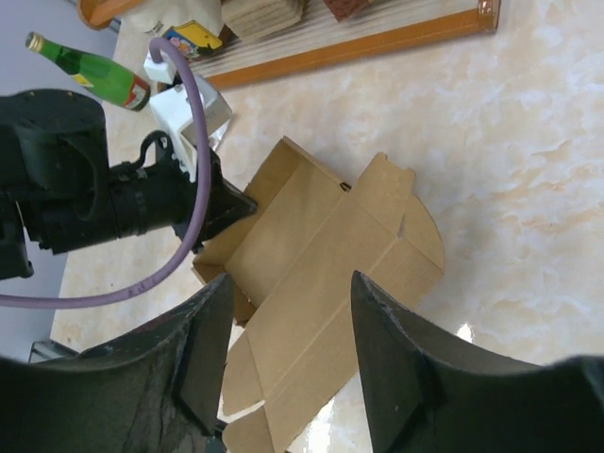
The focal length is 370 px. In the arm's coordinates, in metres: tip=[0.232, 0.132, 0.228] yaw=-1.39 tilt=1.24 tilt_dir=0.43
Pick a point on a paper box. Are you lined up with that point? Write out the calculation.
Paper box: pixel (281, 373)
Spot straight below the gripper: (438, 311)
Error right in the picture ~ -0.096 m
Error up in the picture ~ -0.048 m
Picture right, in the arm's axes = (cos(yaw), sin(yaw)) = (cos(-1.39), sin(-1.39)) = (0.180, -0.984)
Picture up, in the arm's axes = (-sin(yaw), cos(yaw)) = (0.984, 0.180)
Move = error right * picture right + error up * picture up = -0.096 * (0.180, -0.984) + (-0.048) * (0.984, 0.180) = (-0.065, 0.086) m
New position = tip + move = (0.232, 0.132) + (-0.065, 0.086) = (0.167, 0.218) m
Distance to move = sqrt((-0.065)**2 + 0.086**2) = 0.108 m
Lined up (within 0.02 m)? 0.108 >= 0.02, so no
